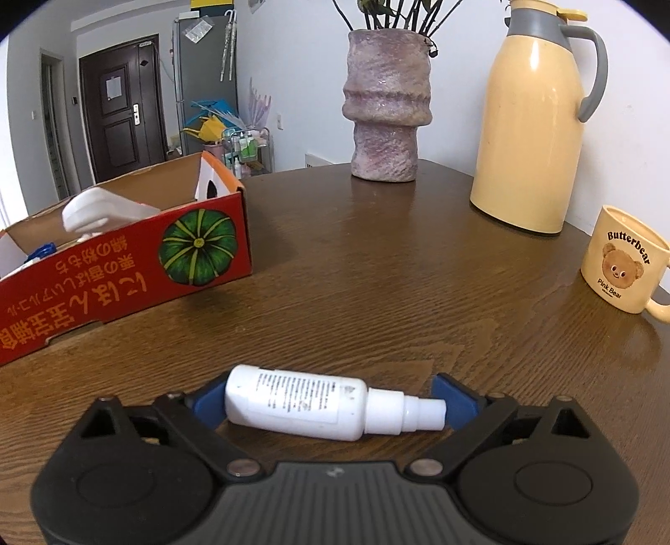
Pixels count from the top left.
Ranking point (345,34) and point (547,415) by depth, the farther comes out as point (345,34).
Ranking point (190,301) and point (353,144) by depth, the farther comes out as point (353,144).
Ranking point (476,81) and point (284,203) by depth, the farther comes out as point (476,81).
